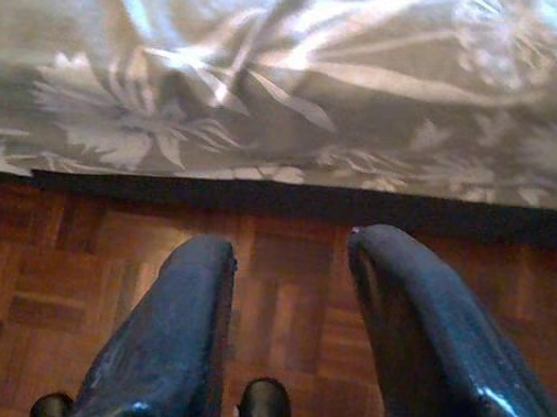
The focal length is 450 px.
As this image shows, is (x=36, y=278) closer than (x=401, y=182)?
No

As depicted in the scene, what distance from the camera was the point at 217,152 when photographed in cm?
47.4

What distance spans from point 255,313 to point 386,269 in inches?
25.56

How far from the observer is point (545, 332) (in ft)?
2.244

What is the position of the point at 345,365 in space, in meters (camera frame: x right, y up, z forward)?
(0.103, -0.243, 0.672)

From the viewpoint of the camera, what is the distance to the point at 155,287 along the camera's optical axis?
0.240 ft

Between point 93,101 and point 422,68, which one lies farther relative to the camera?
point 93,101

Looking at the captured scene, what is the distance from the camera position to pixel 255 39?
1.111ft

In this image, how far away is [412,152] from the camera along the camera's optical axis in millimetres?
412

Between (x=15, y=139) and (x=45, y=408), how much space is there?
1.172 feet

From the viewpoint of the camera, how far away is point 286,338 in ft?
2.273

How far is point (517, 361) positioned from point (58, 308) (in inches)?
31.26

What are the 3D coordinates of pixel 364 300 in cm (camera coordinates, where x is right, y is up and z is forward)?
(2.0, -2.1, 10.0)

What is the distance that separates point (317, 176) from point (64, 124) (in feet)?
0.875

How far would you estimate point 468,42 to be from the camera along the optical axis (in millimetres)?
316

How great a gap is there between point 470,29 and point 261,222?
47.3cm

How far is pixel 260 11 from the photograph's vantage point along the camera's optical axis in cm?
33.4

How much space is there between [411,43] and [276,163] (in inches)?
7.70

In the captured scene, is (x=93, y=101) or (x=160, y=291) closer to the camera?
(x=160, y=291)

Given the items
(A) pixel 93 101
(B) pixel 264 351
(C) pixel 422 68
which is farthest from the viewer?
(B) pixel 264 351

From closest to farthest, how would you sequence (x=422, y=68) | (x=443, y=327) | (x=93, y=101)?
(x=443, y=327) → (x=422, y=68) → (x=93, y=101)

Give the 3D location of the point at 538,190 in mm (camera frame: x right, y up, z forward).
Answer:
(267, 18, 444)

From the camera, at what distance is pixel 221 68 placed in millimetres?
347
